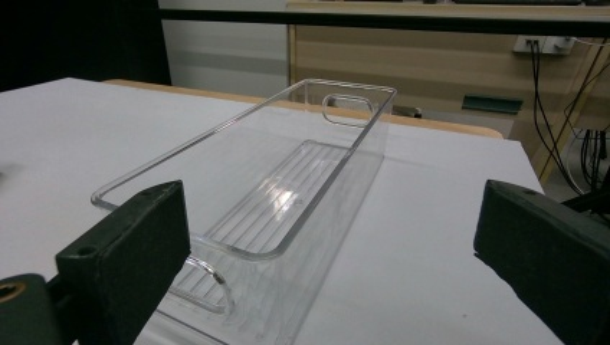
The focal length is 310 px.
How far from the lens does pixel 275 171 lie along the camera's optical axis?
1.012 ft

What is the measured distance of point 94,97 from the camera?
52.4cm

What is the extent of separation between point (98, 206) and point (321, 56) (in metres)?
1.454

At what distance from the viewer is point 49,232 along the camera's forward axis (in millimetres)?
229

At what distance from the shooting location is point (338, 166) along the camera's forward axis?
17.1cm

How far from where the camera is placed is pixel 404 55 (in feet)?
4.360

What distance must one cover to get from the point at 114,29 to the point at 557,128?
6.400ft

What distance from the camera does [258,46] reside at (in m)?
1.538

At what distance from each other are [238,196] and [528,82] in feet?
4.515

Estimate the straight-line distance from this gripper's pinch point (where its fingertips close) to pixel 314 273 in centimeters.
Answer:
7.0

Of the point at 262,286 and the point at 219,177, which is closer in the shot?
the point at 262,286

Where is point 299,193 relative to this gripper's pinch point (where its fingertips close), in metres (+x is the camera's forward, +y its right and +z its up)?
(0.164, -0.012, -0.010)

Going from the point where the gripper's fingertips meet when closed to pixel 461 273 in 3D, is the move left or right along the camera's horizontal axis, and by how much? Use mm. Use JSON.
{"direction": "right", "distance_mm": 92}

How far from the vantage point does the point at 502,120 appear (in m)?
1.305

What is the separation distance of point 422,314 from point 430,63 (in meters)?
1.338

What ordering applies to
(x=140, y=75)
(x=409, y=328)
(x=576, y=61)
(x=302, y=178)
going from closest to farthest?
(x=409, y=328) < (x=302, y=178) < (x=576, y=61) < (x=140, y=75)

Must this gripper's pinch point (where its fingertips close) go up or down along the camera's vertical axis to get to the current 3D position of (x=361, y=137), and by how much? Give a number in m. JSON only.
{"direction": "up", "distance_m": 0.032}

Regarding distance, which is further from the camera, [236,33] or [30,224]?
[236,33]

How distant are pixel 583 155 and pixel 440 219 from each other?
4.873 feet

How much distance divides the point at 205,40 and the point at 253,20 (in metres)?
0.577

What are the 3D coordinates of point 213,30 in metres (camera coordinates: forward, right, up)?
(1.585, -0.458, 0.726)

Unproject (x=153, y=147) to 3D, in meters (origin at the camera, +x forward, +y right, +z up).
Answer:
(0.357, -0.172, 0.030)

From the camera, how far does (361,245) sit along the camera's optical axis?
22.2 cm

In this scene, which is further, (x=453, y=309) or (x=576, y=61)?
(x=576, y=61)

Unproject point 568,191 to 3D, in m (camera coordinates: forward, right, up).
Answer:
(1.390, 1.193, -0.085)

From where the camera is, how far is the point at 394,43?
1320mm

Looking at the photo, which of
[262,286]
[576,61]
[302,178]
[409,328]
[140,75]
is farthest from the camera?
[140,75]
